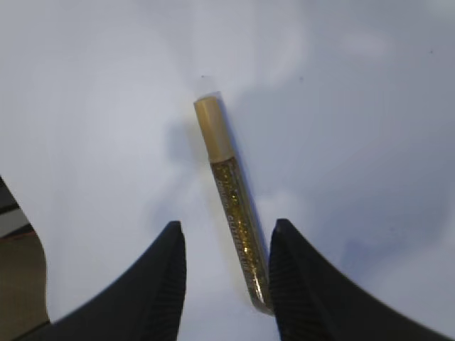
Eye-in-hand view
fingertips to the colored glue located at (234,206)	2.3 in.
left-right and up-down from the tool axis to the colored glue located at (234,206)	Right: 0.2 in and down: 1.0 in.
